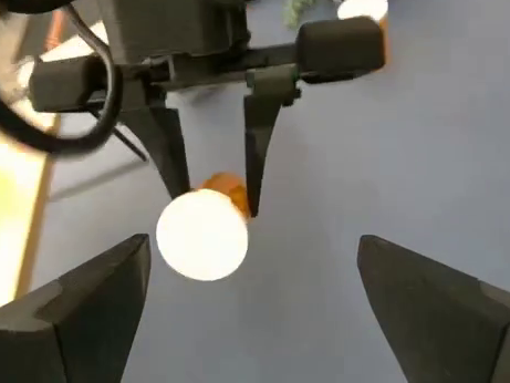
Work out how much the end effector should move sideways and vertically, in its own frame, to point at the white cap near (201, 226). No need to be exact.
2 cm left, 2 cm down

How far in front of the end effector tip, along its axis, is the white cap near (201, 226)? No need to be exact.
6 cm

